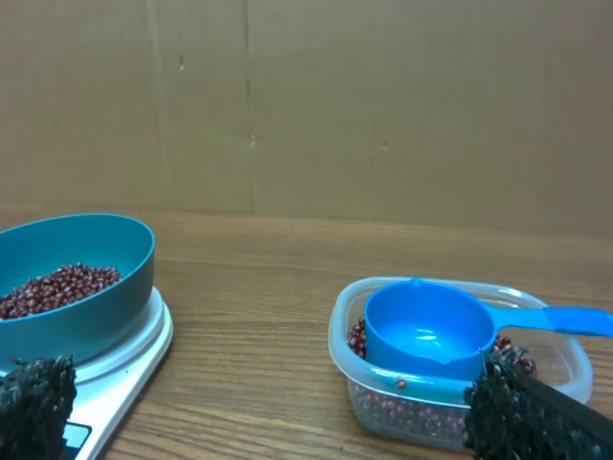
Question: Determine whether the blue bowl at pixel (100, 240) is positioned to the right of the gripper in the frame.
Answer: No.

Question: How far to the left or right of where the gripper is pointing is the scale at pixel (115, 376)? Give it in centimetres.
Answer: 12.6 cm to the left.

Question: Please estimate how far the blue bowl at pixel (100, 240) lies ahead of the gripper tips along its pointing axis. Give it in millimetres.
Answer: 290 mm.

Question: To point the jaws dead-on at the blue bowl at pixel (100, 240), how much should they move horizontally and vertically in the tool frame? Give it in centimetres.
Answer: 17.6 cm to the left, 10.8 cm down.

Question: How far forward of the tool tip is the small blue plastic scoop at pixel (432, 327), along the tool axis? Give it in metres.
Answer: 0.190 m.

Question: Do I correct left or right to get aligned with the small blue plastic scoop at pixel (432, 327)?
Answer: Right.

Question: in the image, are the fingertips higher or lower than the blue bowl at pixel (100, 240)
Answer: Lower.

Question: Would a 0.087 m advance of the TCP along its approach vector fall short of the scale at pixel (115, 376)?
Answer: Yes.

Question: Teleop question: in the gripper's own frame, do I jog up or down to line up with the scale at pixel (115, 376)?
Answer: Down.

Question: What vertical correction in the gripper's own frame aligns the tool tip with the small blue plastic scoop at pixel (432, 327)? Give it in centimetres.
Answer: 13.3 cm down.

